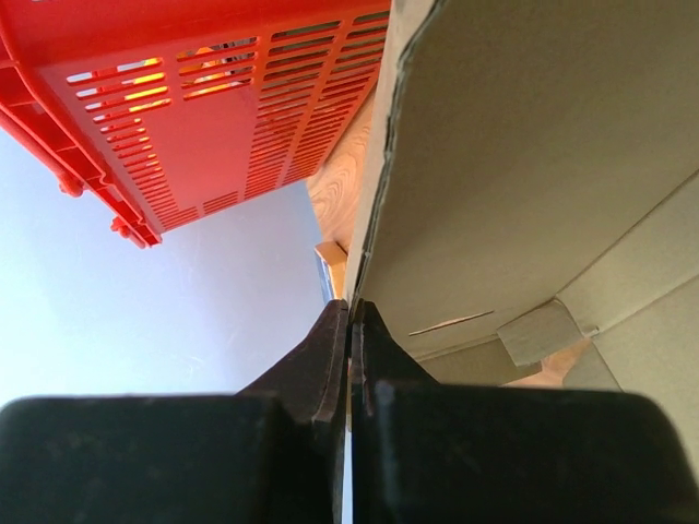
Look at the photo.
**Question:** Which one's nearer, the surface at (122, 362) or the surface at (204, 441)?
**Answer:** The surface at (204, 441)

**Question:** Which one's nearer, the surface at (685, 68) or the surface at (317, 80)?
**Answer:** The surface at (685, 68)

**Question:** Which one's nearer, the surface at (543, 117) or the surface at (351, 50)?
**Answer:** The surface at (543, 117)

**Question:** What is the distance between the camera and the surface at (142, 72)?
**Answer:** About 8.8 inches

